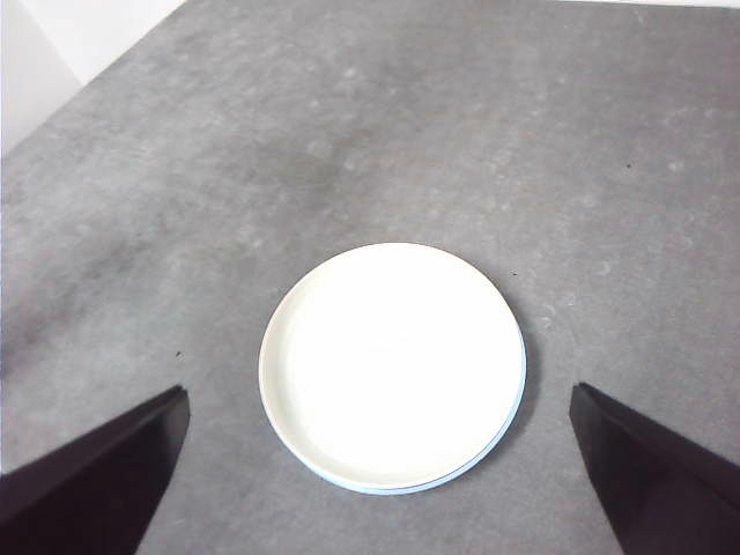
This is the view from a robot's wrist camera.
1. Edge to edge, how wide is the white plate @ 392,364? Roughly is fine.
20 cm.
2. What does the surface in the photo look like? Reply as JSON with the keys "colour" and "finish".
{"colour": "grey", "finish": "mottled"}
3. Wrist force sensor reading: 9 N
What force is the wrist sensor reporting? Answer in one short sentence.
The wrist sensor is reporting a force of 9 N.
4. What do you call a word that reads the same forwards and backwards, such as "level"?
A palindrome
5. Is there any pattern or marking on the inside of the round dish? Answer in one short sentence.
No, the inside of the dish looks plain, with no visible pattern.
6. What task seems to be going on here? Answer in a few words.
Possibly reaching for a round dish
